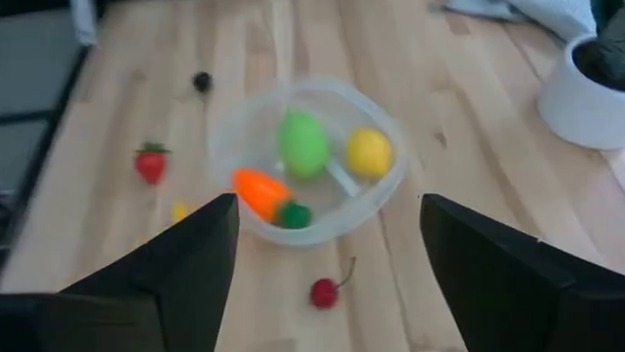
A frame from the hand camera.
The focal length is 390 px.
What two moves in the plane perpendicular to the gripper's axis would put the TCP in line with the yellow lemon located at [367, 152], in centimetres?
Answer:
The alignment correction needed for the yellow lemon located at [367, 152] in gripper coordinates is 4.9 centimetres right and 7.9 centimetres down.
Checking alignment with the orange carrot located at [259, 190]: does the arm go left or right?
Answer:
To grasp the orange carrot located at [259, 190], the jaws have to slide left.
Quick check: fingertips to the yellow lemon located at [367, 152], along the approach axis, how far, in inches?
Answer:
For the fingertips to be even with the yellow lemon located at [367, 152], the arm must advance 9.4 inches.
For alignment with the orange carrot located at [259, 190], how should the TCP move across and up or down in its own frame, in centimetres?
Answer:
Aligning the claw with the orange carrot located at [259, 190] in the gripper frame takes 5.0 centimetres left and 10.5 centimetres down.
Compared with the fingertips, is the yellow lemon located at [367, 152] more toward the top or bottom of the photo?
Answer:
The yellow lemon located at [367, 152] is nearer the top of the photo than the fingertips.
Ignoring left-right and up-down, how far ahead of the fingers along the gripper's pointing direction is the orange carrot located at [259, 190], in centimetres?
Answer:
In the gripper's forward direction, the gap from the tips to the orange carrot located at [259, 190] measures 21.4 centimetres.
